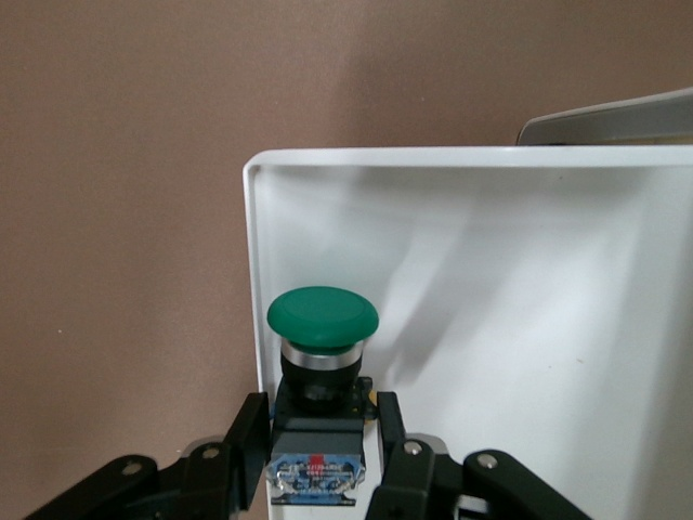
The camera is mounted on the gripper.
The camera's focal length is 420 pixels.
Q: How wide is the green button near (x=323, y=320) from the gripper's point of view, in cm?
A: 3.6 centimeters.
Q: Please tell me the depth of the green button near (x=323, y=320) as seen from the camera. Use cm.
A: 13.5 centimeters.
